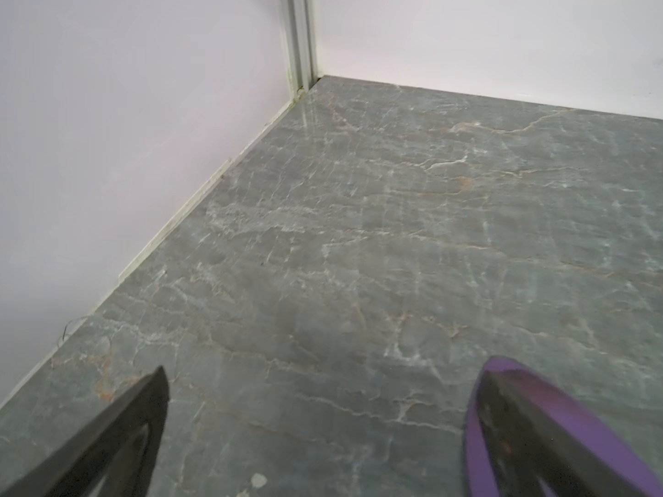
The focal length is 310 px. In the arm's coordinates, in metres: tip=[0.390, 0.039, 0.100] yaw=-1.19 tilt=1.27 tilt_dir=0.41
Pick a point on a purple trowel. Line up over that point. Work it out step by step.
Purple trowel: pixel (474, 447)
Going straight down, the gripper lands at: (326, 456)
Offset right in the image: about 0.070 m
Offset up in the image: about 0.001 m
Image right, in the arm's axes = (cos(yaw), sin(yaw)) = (cos(-1.19), sin(-1.19)) = (0.372, -0.928)
Image up, in the arm's axes = (-sin(yaw), cos(yaw)) = (0.928, 0.372)
Move = offset right * image right + offset up * image up = 0.070 * (0.372, -0.928) + 0.001 * (0.928, 0.372) = (0.027, -0.065) m
Target = tip + move = (0.390, 0.039) + (0.027, -0.065) = (0.417, -0.026) m
Distance to move = sqrt(0.027^2 + (-0.065)^2) = 0.070 m
Lined up before the move (within 0.02 m)? 0.070 >= 0.02, so no
